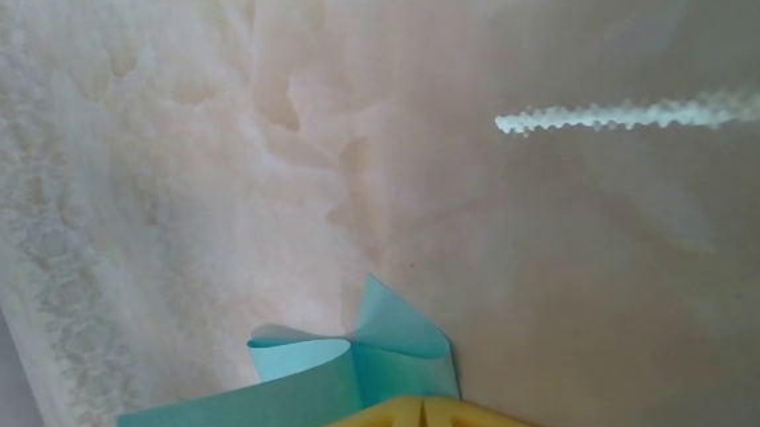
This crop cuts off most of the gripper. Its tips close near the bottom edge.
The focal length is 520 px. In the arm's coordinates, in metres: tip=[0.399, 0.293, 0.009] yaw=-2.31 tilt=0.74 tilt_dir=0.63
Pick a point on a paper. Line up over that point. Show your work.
Paper: at (319, 380)
Where the gripper would land: (433, 415)
Gap right in the image ≈ -0.021 m
Gap up in the image ≈ 0.002 m
Image right, in the arm's axes = (cos(yaw), sin(yaw)) = (cos(-2.31), sin(-2.31)) = (-0.674, -0.739)
Image up, in the arm's axes = (-sin(yaw), cos(yaw)) = (0.739, -0.674)
Move = gap right × image right + gap up × image up = -0.021 × (-0.674, -0.739) + 0.002 × (0.739, -0.674) = (0.016, 0.014) m
New position = tip + move = (0.399, 0.293) + (0.016, 0.014) = (0.415, 0.307) m
Length of the move = √(0.016² + 0.014²) = 0.021 m
Lined up already (within 0.02 m)? 0.021 ≥ 0.02, so no
